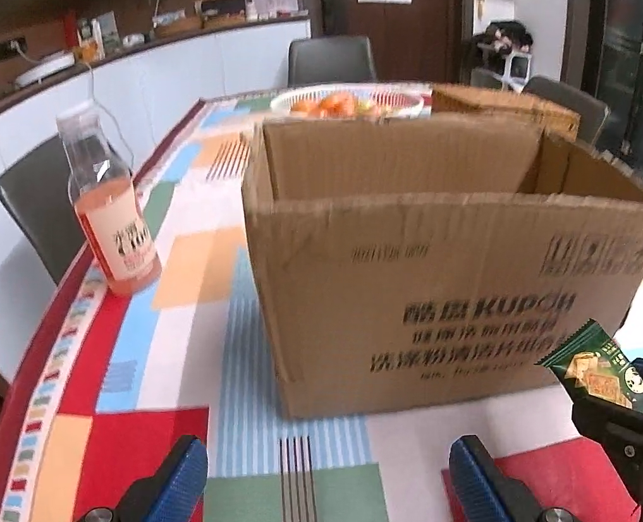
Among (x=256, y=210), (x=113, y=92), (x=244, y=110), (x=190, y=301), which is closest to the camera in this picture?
(x=256, y=210)

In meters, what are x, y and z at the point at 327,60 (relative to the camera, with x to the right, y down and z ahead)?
(0.021, -0.914, 1.597)

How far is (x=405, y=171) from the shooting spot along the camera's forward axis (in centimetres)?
29.2

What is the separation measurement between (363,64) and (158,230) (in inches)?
58.49

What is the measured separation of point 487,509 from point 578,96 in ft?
3.258

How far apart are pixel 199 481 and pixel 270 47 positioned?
2.036 m

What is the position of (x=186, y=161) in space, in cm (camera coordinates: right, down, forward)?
(-23.5, -18.4, 64.9)

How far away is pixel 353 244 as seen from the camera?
15.8 centimetres

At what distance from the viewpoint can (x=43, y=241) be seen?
0.636m

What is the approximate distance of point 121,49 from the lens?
1625 millimetres

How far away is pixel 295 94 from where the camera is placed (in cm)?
71.6

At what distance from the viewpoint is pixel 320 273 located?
165mm

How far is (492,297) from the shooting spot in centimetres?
18.0

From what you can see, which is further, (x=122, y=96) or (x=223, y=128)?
(x=122, y=96)

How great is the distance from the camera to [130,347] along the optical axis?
305 mm

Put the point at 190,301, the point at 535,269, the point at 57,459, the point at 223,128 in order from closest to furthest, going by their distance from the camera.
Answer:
1. the point at 535,269
2. the point at 57,459
3. the point at 190,301
4. the point at 223,128

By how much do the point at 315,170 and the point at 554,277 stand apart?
18.2 cm

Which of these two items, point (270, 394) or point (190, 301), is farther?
point (190, 301)

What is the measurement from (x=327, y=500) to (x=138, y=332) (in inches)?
8.84

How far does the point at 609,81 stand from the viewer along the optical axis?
4.468 ft

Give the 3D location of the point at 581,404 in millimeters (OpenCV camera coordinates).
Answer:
(112, 55, 131)

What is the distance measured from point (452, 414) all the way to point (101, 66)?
1785mm

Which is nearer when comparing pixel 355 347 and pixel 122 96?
pixel 355 347
